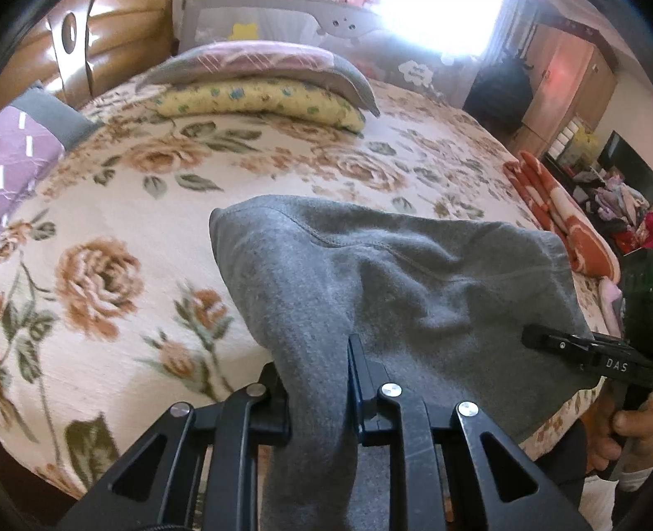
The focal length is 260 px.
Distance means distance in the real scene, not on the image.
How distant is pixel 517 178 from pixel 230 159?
2.922ft

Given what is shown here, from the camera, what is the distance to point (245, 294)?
11.2 cm

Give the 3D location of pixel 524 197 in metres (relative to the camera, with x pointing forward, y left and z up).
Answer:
(0.637, -0.655, 0.231)

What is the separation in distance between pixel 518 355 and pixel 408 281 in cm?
11.8

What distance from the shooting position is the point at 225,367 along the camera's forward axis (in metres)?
0.18

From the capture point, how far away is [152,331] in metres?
0.18

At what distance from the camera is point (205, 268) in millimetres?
243

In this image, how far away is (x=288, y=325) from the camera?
0.09 m

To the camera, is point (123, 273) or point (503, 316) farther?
point (123, 273)

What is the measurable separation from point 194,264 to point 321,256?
0.527 feet

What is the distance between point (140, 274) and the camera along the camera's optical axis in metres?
0.21

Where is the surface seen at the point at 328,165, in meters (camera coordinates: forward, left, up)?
(0.425, -0.004, 0.175)

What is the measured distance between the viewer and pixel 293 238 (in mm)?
140

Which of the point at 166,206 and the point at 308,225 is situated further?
the point at 166,206

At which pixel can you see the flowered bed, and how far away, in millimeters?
[119,211], 261 millimeters

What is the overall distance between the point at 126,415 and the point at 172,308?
0.359 ft

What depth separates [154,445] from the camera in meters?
0.05
